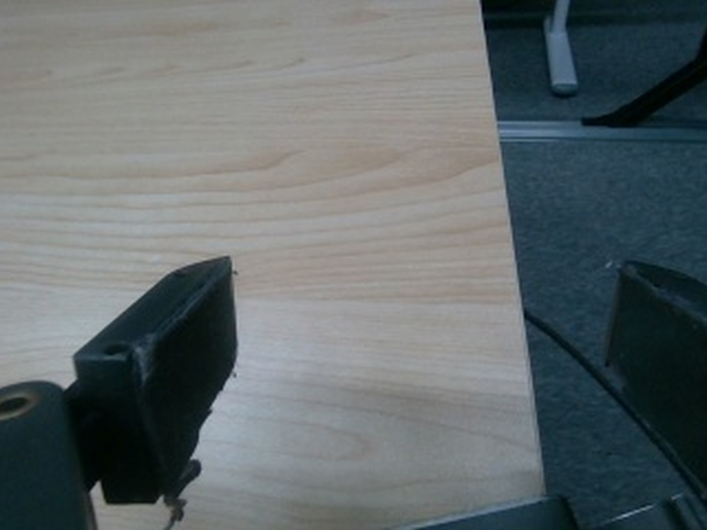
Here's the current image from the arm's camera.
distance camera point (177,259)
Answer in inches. around 7.2 in
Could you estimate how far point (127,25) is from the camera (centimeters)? around 36.3 cm
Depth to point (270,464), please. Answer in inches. around 5.0 in
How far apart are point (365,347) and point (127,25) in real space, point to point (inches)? around 13.6 in
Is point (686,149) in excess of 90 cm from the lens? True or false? true
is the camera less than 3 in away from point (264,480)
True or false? false
